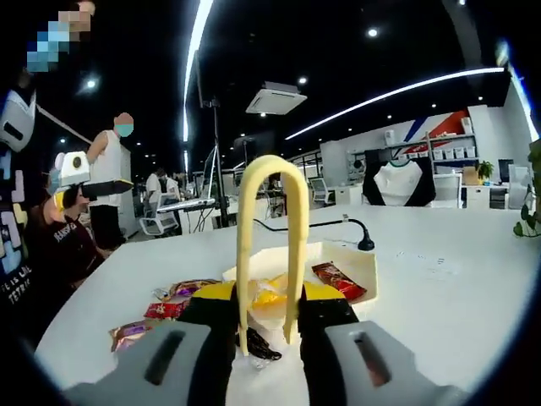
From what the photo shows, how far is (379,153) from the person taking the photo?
122.88 inches

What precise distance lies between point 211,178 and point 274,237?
1.323 feet

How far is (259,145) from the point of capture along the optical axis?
205.3 cm

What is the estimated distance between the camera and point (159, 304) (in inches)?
6.71

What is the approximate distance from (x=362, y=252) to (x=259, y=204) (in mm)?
1927

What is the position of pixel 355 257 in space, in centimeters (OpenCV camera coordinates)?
(13.6, 8.7, 24.4)

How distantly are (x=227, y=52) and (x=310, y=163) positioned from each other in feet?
14.702

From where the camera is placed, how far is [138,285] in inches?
9.09

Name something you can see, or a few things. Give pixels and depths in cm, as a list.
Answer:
- dark packet [258, 345]: 12.3 cm

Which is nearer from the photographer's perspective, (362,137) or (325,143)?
(362,137)

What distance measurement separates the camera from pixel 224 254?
0.404 m

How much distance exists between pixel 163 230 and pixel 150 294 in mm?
2264

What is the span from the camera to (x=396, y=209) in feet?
2.198

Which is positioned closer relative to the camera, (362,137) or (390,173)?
(390,173)

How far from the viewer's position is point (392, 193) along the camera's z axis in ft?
2.680

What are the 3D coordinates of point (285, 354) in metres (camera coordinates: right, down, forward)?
(0.015, 0.134, 0.113)

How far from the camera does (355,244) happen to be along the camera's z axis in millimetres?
356

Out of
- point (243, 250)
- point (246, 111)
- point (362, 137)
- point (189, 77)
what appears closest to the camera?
point (243, 250)
